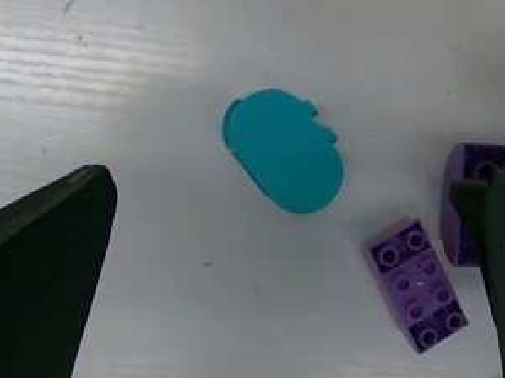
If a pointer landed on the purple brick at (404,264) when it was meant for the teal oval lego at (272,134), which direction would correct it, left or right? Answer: Left.
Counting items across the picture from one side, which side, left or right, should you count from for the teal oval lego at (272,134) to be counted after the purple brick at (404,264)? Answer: Right.
